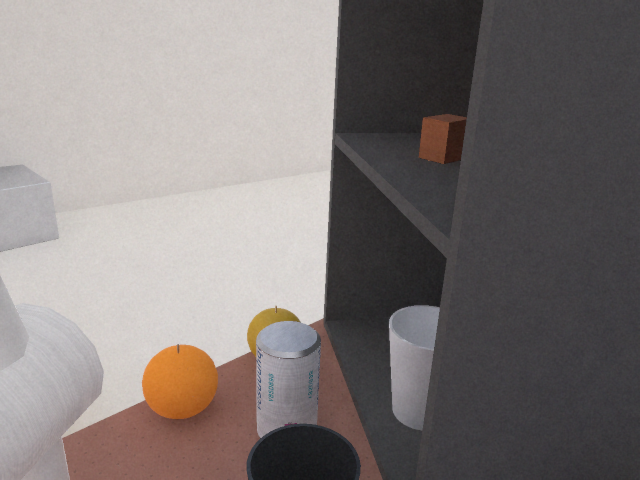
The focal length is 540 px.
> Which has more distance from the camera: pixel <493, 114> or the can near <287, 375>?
The can near <287, 375>.
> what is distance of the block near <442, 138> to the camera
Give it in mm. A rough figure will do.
550 millimetres.
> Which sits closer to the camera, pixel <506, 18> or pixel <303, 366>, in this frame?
Pixel <506, 18>.
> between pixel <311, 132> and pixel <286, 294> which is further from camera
Pixel <311, 132>.
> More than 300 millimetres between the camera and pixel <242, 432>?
Yes.
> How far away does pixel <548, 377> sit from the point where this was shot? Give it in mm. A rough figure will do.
413 millimetres.
